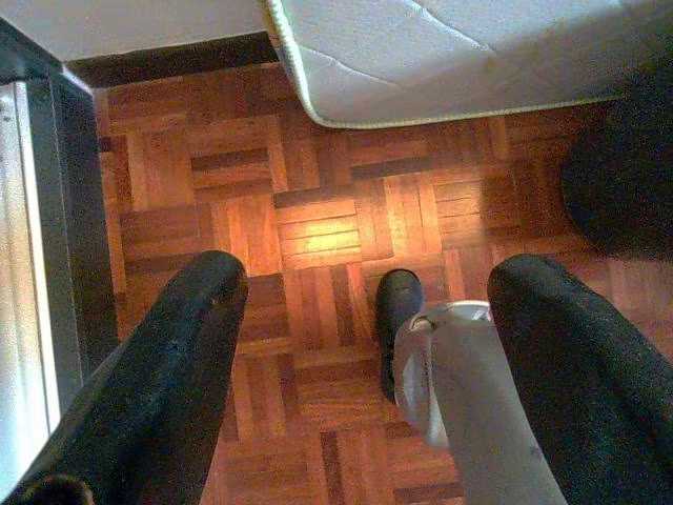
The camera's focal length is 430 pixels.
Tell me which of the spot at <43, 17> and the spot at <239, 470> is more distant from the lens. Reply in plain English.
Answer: The spot at <239, 470> is further away.
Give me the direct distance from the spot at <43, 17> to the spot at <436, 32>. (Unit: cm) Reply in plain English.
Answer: roughly 46.1 cm
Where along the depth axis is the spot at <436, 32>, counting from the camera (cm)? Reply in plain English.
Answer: Estimated at 35.0 cm.
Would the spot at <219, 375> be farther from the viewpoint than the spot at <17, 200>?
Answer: No
